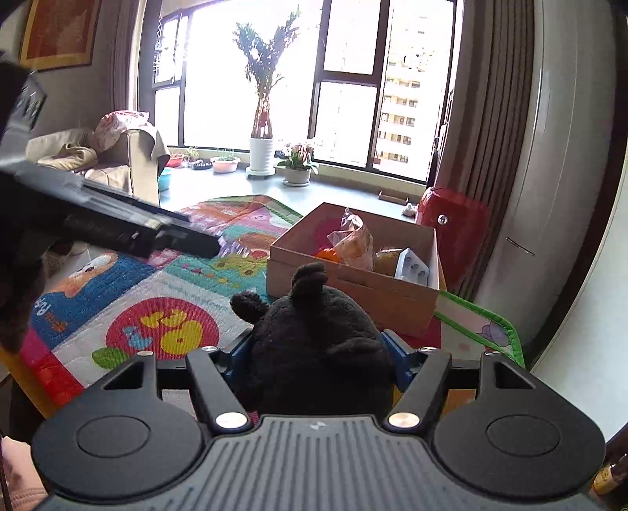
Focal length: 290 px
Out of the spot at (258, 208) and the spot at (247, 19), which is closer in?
The spot at (258, 208).
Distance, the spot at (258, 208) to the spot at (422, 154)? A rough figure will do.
Just about 2.6 m.
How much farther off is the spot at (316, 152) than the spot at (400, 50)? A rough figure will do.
Roughly 0.8 m farther from the camera.
